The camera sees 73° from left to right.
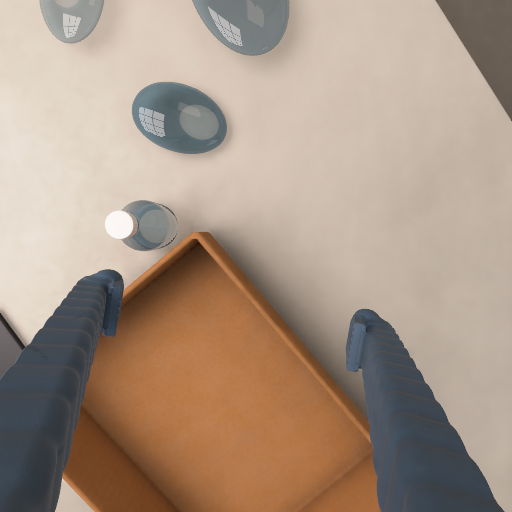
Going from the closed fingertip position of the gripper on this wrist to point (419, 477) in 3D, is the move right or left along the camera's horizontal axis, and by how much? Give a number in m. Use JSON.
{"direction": "right", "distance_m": 0.059}

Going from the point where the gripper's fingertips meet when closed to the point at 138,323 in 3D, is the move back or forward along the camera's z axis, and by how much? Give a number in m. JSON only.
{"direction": "forward", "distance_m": 0.246}

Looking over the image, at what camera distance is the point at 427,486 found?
0.09 meters

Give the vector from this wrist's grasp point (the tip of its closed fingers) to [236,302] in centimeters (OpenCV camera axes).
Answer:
(-1.5, 2.1, 24.8)

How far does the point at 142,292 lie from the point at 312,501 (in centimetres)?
44.1

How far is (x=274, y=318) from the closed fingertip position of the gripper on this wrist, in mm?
167

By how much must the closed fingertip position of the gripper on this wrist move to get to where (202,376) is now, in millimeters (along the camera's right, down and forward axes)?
(-69, 141, 256)

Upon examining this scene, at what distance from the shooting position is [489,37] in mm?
1239

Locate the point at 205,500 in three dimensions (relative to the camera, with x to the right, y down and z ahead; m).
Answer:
(-0.083, 0.402, 0.570)

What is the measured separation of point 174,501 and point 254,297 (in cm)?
39.7

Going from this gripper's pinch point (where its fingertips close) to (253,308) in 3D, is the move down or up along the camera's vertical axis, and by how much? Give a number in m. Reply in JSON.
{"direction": "down", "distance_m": 0.031}

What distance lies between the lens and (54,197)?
0.53 meters

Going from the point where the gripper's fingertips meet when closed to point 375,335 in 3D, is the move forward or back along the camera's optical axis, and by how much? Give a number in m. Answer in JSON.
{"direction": "back", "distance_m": 0.059}

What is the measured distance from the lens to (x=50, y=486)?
2.92 inches

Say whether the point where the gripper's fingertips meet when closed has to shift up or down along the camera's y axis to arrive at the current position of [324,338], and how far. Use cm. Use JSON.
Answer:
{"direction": "down", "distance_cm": 8.2}

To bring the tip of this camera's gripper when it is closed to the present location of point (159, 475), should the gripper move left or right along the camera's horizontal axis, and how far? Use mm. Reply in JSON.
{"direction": "left", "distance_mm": 141}

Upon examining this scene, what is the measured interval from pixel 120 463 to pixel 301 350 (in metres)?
0.34

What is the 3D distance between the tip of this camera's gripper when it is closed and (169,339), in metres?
0.29

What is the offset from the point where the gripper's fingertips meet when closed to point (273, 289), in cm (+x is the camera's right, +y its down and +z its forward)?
(4.4, 0.2, 25.7)

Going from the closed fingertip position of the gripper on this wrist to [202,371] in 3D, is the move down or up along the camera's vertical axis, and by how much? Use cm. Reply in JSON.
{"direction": "down", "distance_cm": 13.2}
